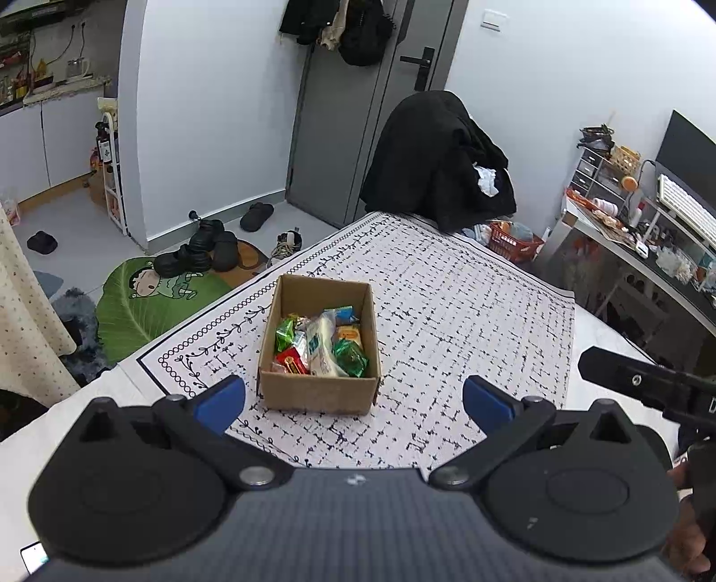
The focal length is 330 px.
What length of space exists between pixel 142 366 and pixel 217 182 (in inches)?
50.89

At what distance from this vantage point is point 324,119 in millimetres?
1565

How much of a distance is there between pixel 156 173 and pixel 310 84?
932 millimetres

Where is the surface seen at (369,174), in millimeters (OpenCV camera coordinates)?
(52, -454, 1159)

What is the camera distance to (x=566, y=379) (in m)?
0.579

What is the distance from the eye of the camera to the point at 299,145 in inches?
68.56

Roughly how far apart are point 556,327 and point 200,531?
84.4 cm

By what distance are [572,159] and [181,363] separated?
4.491 ft

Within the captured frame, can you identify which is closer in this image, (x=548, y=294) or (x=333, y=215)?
(x=548, y=294)

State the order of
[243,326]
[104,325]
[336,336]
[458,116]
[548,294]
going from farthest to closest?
[104,325], [458,116], [548,294], [243,326], [336,336]

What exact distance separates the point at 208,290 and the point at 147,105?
80.9 centimetres

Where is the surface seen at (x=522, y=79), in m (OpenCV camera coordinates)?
(0.647, -0.847, 0.960)

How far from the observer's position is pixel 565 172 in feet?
3.368

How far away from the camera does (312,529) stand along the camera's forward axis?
0.150ft

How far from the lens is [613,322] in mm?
1083

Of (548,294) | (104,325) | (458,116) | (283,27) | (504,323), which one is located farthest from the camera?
(283,27)

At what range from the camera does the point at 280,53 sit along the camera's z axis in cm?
129.0

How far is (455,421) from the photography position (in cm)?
47.4

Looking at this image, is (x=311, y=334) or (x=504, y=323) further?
(x=504, y=323)

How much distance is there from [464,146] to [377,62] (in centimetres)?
76.6

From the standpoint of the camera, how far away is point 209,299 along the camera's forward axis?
1.199 meters

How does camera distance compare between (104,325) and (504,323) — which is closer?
(504,323)

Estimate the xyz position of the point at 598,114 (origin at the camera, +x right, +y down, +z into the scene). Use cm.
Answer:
(89.3, -67.3, 83.2)
